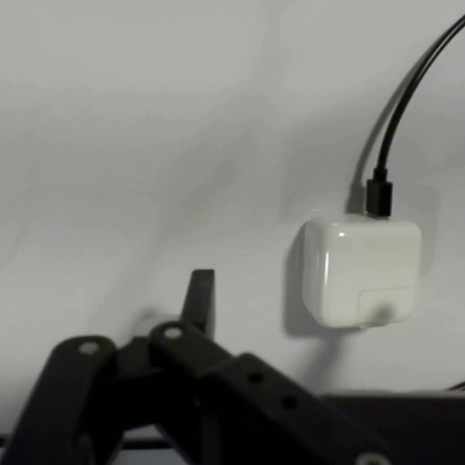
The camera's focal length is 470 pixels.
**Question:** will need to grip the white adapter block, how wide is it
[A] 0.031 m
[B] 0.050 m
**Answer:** [B]

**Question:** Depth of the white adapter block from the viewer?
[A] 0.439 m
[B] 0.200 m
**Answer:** [B]

